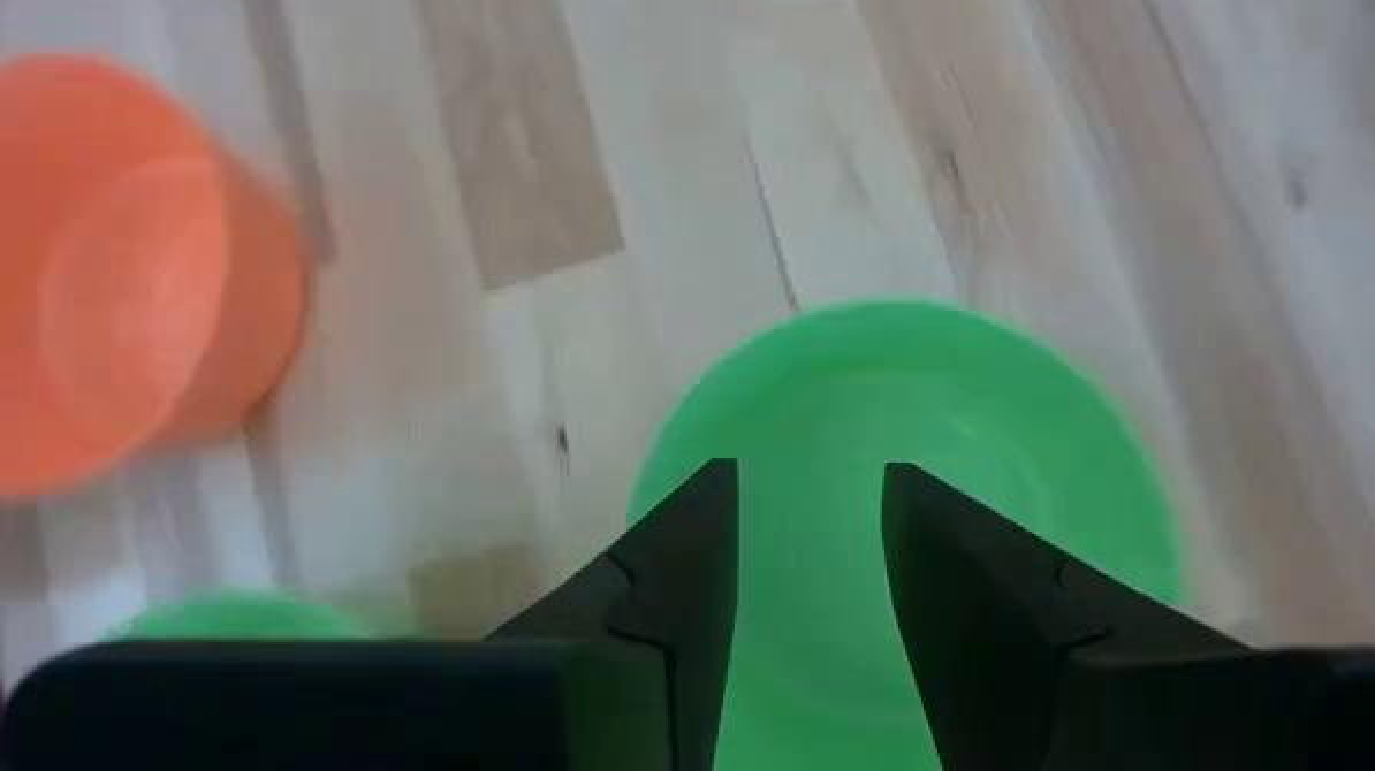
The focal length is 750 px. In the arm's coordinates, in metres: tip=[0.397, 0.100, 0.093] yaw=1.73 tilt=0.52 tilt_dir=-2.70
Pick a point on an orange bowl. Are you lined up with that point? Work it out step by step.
Orange bowl: pixel (150, 261)
Going straight down, the gripper lands at: (839, 481)
Offset right in the image ≈ -0.220 m
Offset up in the image ≈ 0.070 m
Image right, in the arm's axes = (cos(yaw), sin(yaw)) = (cos(1.73), sin(1.73)) = (-0.159, 0.987)
Image up, in the arm's axes = (-sin(yaw), cos(yaw)) = (-0.987, -0.159)
Move = offset right * image right + offset up * image up = -0.220 * (-0.159, 0.987) + 0.070 * (-0.987, -0.159) = (-0.034, -0.228) m
Target = tip + move = (0.397, 0.100) + (-0.034, -0.228) = (0.363, -0.128) m
Length of the move = sqrt((-0.034)^2 + (-0.228)^2) = 0.231 m
Lined up (within 0.02 m)? 0.231 >= 0.02, so no
